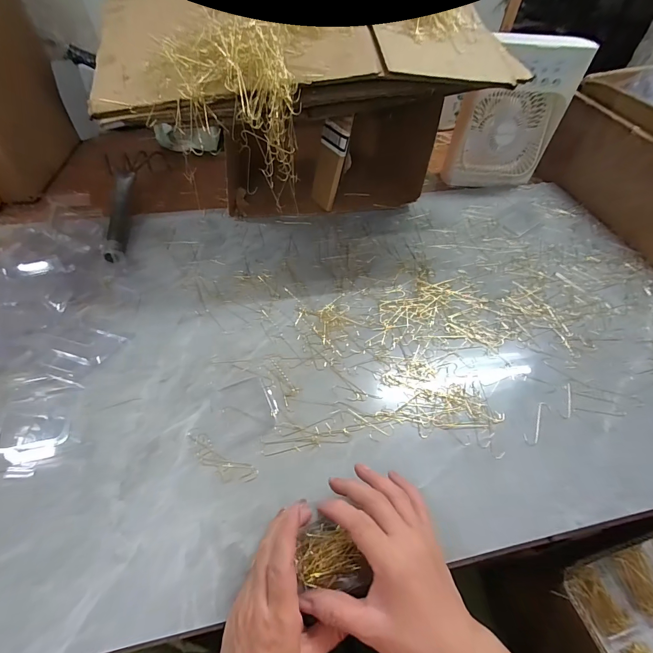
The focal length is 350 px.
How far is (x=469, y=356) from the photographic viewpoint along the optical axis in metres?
0.47

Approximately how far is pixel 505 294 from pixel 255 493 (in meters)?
0.46

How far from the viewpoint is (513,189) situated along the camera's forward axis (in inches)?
29.74

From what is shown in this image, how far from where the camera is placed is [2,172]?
24.08 inches

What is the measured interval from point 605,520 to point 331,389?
31.2 centimetres

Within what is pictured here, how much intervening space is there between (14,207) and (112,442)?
0.58m

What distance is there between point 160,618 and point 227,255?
464mm

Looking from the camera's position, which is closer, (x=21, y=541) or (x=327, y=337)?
(x=21, y=541)

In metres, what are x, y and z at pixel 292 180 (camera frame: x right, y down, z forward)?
(-0.046, -0.198, 0.468)

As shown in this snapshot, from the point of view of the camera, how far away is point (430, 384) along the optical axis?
1.428 ft

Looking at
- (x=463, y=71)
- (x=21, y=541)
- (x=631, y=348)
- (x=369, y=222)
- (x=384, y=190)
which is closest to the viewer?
(x=21, y=541)

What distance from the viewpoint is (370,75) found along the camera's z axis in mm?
393

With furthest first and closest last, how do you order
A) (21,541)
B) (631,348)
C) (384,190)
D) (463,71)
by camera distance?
(384,190) > (631,348) > (463,71) > (21,541)

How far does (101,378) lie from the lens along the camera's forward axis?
424 millimetres

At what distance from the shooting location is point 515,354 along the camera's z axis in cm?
47.2

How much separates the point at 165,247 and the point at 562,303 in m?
0.65

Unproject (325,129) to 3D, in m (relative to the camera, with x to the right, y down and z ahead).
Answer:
(-0.002, -0.339, 0.594)

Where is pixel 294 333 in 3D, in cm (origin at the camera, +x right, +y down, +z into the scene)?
(-4.4, 1.0, 47.5)

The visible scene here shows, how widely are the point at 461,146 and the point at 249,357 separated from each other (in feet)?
2.07

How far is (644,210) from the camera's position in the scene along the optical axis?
63.9cm

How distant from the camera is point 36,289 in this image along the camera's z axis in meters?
0.47

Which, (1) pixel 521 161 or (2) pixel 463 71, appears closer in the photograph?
(2) pixel 463 71

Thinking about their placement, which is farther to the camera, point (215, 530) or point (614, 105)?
point (614, 105)
